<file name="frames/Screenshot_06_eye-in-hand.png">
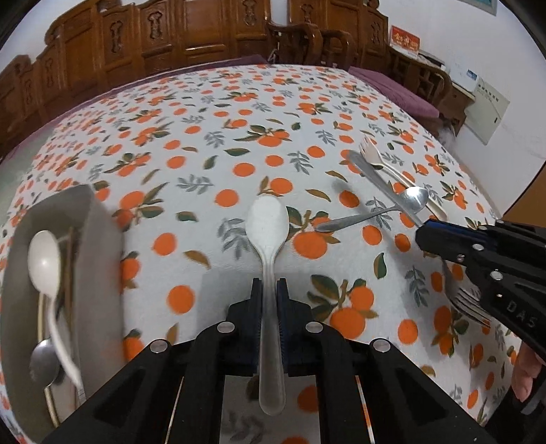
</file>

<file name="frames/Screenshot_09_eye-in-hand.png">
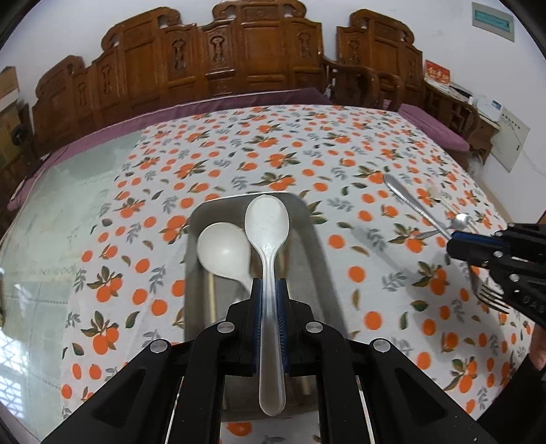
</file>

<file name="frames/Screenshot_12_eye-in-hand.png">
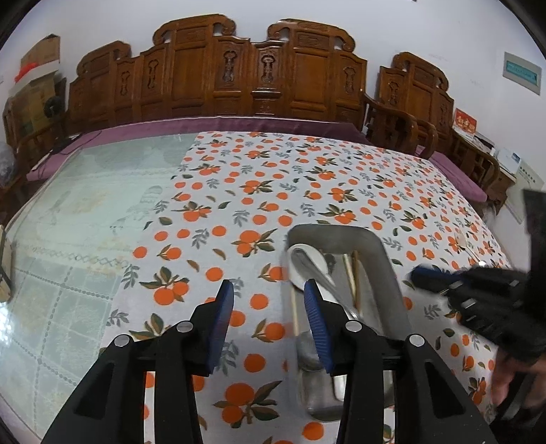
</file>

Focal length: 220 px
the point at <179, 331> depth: 7.1 centimeters
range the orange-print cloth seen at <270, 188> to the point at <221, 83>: 101.6 centimeters
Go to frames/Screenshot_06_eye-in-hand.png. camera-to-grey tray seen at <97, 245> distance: 11.3 centimeters
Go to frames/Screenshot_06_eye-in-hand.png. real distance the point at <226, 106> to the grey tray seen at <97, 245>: 27.7 centimeters
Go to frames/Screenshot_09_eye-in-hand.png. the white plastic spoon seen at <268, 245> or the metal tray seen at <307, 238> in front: the white plastic spoon
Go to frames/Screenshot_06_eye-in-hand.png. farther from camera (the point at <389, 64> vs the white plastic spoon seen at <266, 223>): the point at <389, 64>
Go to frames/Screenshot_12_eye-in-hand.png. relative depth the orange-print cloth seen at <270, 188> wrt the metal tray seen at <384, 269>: 16.9 centimeters
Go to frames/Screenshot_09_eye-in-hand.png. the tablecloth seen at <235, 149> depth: 40.3 centimeters
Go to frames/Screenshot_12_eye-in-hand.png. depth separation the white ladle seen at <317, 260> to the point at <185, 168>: 18.3 centimeters
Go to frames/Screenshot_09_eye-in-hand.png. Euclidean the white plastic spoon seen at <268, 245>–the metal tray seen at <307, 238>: 10.9 centimeters
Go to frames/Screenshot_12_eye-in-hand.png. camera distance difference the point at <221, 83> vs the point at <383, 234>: 70.5 centimeters
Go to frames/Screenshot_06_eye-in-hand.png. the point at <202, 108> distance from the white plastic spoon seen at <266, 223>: 25.0 centimeters
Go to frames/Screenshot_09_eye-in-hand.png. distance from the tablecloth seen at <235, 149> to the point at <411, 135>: 50.0 centimeters
